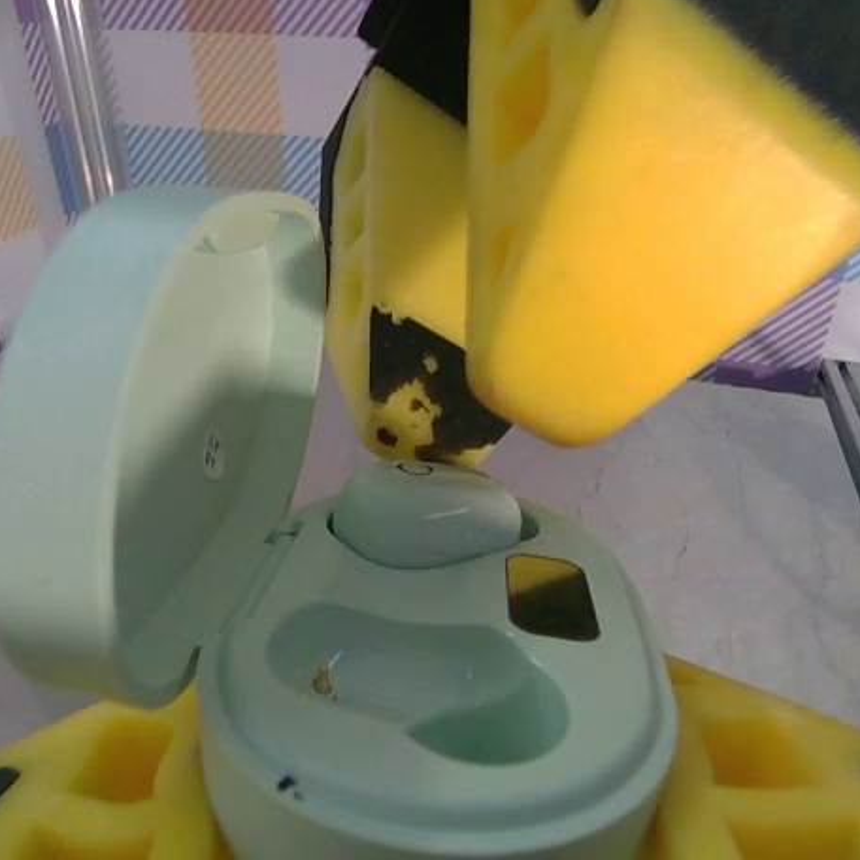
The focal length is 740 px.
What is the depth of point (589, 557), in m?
0.08
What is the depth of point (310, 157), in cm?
72.3
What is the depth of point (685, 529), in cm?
46.7
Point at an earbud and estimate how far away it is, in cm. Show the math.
Location: (423, 513)
Edge pixels: (330, 515), (521, 515)
Size in the image = 521 - 330 = 191 px
Actual size ≈ 2.1 cm
Depth = focal length × actual size / size in the image = 740 × 2.1 / 191 = 8.1 cm
